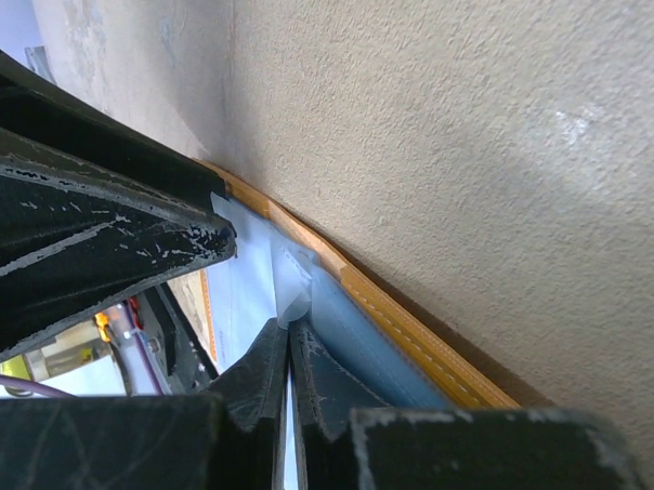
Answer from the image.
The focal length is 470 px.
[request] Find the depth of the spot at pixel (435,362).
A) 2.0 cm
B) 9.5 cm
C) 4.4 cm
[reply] B
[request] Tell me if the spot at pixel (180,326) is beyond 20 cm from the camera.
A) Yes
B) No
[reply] A
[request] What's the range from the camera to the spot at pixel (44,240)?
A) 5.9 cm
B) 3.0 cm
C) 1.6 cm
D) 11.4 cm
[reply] D
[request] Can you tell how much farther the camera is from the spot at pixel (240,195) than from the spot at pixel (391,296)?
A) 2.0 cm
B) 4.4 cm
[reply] B
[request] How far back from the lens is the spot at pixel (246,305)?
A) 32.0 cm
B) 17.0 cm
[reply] B
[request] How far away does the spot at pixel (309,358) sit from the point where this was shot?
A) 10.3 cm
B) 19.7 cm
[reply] A
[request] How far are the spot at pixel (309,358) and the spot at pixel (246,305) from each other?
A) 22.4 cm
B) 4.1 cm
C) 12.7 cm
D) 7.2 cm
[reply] D
